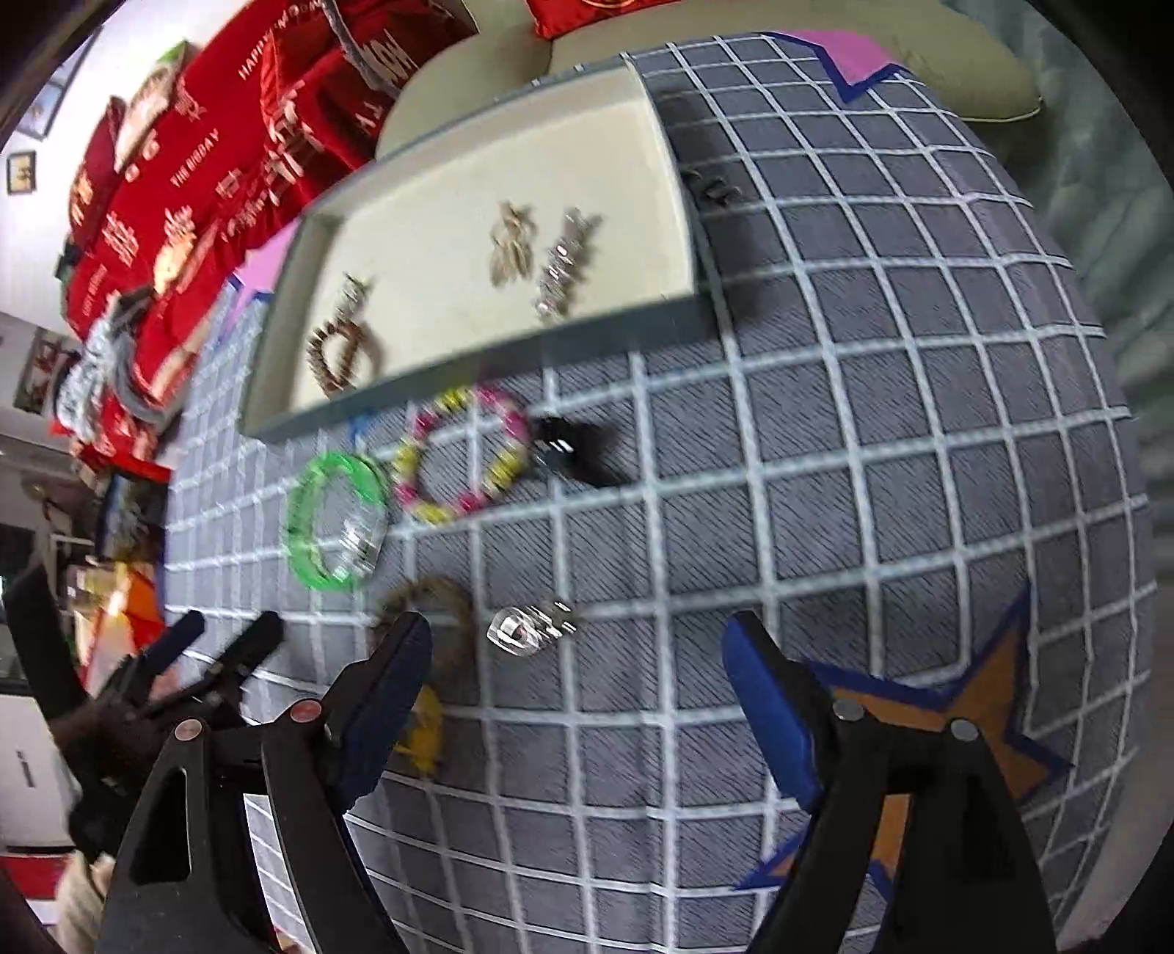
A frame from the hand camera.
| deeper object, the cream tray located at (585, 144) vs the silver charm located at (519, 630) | the cream tray |
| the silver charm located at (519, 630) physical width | 0.020 m |
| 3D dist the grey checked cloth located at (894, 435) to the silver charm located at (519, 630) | 0.168 m |
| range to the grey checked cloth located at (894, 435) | 0.138 m |
